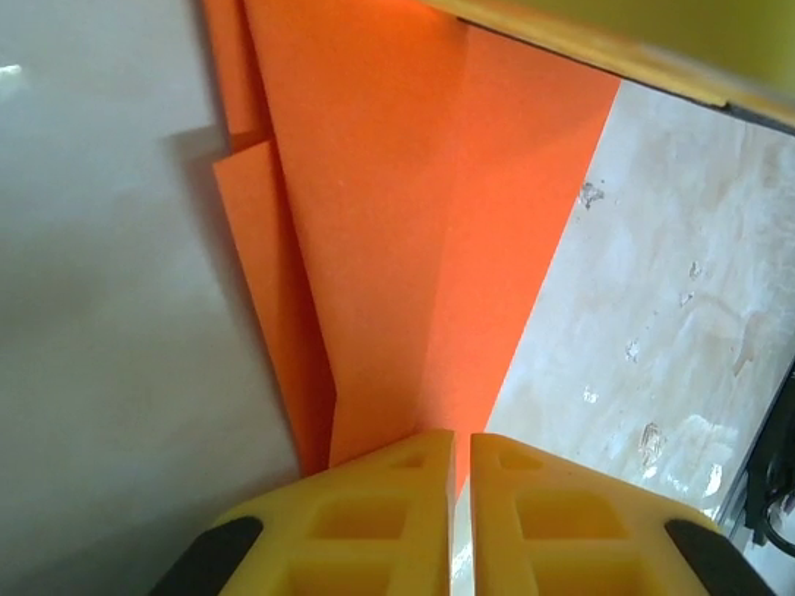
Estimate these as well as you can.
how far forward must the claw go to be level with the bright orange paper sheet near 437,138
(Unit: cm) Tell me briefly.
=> 1.3cm more.
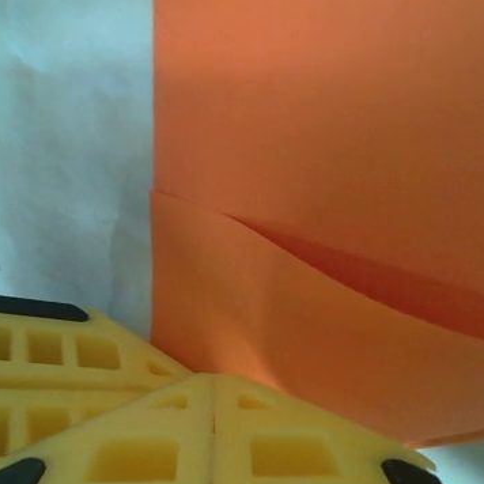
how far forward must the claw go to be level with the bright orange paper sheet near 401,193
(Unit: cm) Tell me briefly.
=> 0.6cm more.
